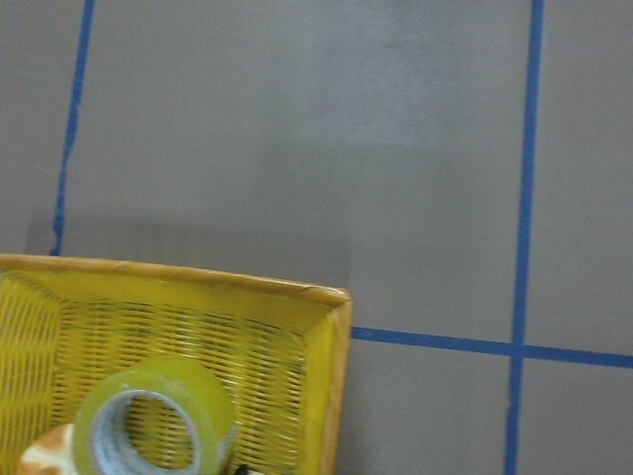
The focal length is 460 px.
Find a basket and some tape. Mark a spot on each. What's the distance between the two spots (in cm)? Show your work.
Basket: at (82, 319), depth ≈ 39.3 cm
Tape: at (179, 381), depth ≈ 33.9 cm
Offset across the image ≈ 10.6 cm
Depth offset = 39.3 − 33.9 = 5.4 cm
Straight-line distance = √(offset across the image² + depth offset²) = √(10.6² + 5.4²) = 11.9 cm
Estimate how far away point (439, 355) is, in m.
0.373
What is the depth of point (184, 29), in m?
0.420
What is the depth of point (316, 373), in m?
0.346
